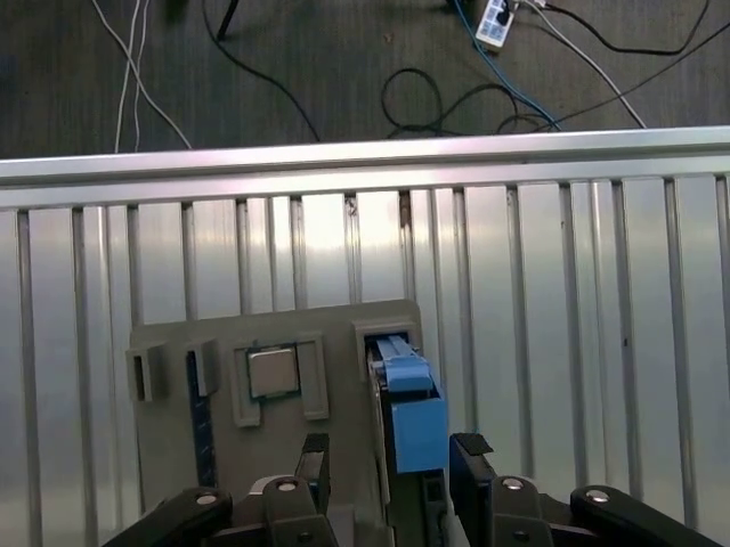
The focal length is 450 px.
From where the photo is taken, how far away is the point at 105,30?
1175 millimetres

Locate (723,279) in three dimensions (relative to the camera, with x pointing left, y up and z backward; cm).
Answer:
(-27.3, -0.1, -33.8)

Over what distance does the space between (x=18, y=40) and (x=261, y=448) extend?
1.405 metres

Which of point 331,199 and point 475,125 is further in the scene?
point 475,125

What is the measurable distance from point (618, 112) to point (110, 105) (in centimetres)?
135.0

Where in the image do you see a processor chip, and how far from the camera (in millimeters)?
(274, 370), 311 millimeters

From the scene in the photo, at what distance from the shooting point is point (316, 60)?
1180 mm

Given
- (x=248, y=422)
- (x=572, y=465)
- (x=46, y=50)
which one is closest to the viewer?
(x=248, y=422)

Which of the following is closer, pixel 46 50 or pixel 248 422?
pixel 248 422

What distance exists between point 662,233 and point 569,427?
0.531 ft

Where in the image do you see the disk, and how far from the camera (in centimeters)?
(413,416), 17.1 centimeters

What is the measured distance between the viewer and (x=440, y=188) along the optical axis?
336 millimetres

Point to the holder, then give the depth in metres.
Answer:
(207, 367), 0.302 metres

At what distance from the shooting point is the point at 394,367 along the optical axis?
179 millimetres

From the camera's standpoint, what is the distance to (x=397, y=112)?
3.882 feet

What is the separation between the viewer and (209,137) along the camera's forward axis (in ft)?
3.851

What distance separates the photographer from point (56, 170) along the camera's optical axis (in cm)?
32.7

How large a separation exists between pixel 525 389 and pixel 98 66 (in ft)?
4.369

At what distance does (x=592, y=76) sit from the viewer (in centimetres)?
120.2

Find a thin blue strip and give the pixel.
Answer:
(203, 422)

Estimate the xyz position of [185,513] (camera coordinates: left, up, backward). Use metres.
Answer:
(0.041, -0.054, -0.103)
